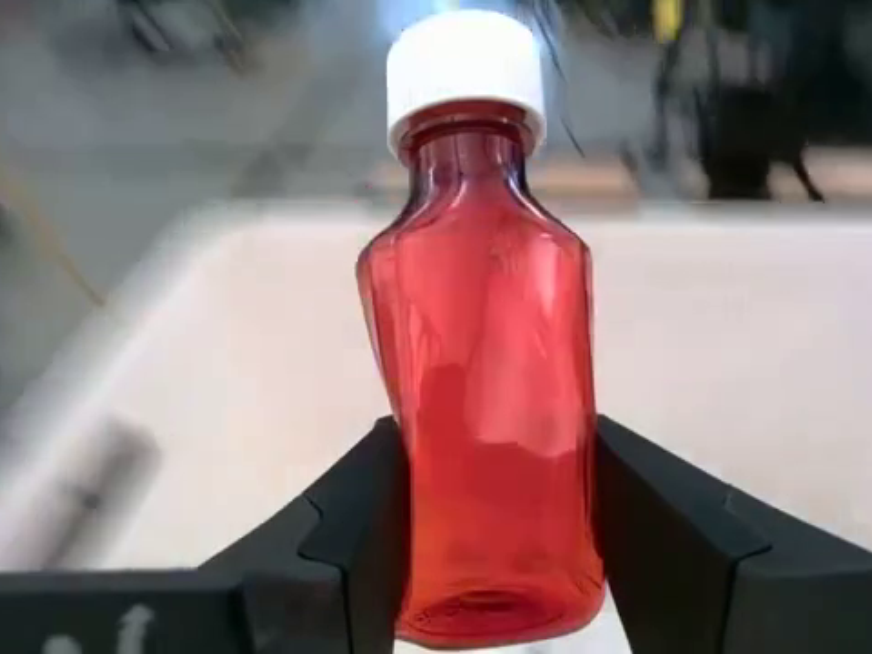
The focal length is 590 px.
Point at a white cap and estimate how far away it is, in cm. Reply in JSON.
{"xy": [465, 77], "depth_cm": 9.2}
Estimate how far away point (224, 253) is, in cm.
27.4
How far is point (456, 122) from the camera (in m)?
0.094
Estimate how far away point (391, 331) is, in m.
0.093
